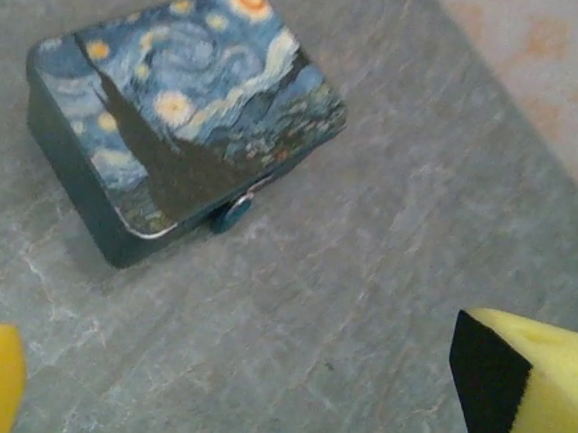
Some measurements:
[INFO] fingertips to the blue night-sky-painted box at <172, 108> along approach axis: 21.2 centimetres
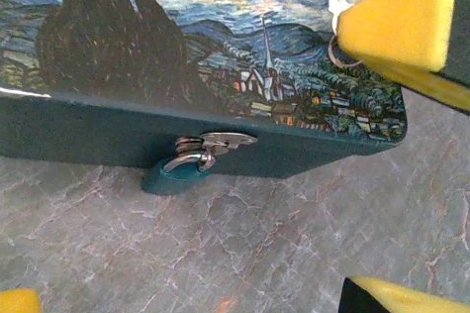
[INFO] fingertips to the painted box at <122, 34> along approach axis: 5.8 centimetres
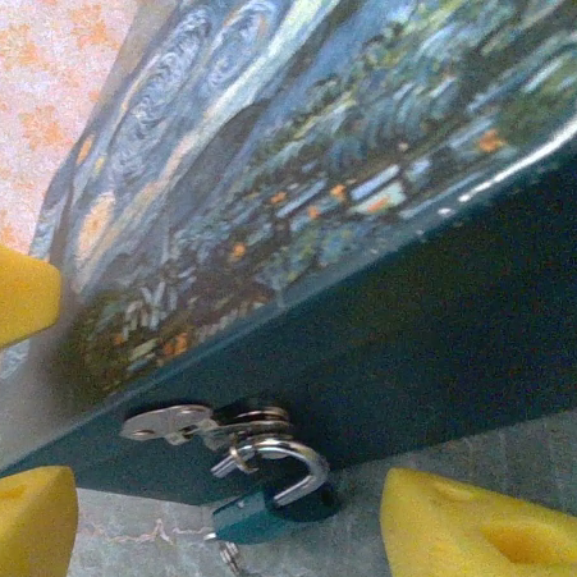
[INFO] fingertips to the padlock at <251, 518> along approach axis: 2.1 centimetres
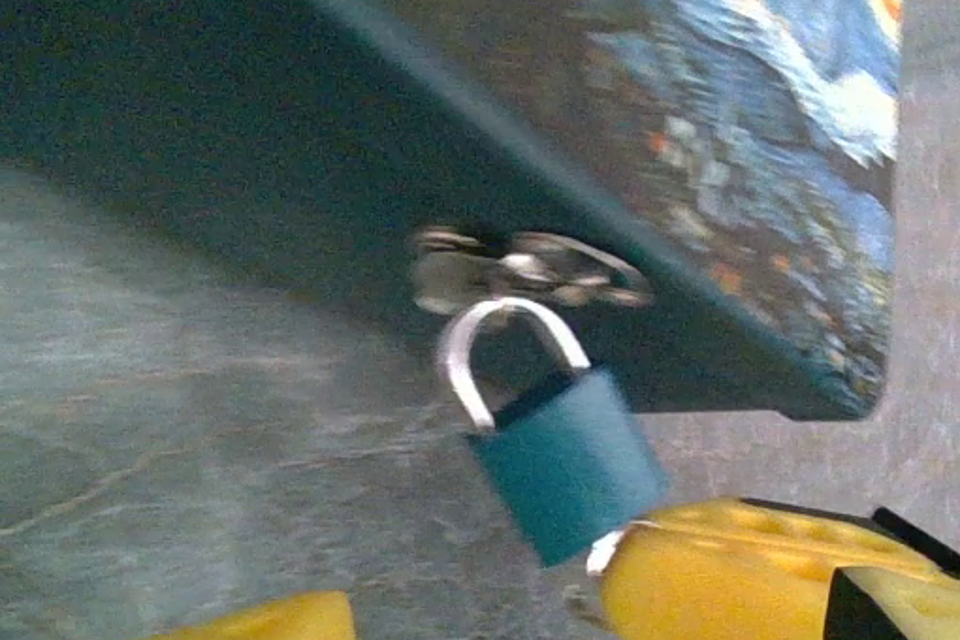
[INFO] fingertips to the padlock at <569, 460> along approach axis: 2.4 centimetres
